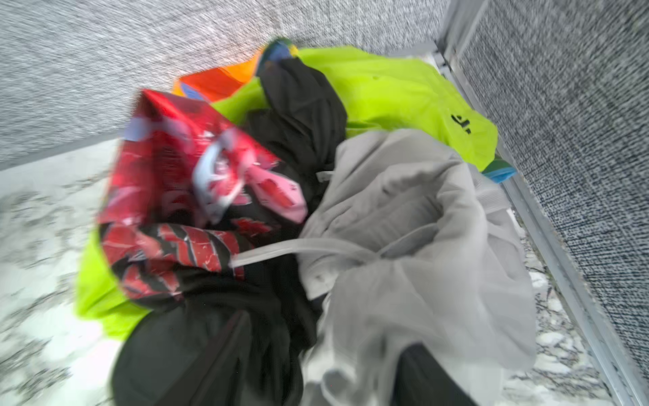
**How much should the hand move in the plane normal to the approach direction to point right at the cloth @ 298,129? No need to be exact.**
left by 1 cm, up by 5 cm

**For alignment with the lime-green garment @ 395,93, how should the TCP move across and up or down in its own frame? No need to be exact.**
right by 8 cm, up by 7 cm

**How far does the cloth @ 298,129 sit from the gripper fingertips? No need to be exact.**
about 16 cm

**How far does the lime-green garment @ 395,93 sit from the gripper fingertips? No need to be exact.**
about 22 cm

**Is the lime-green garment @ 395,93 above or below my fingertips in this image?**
above

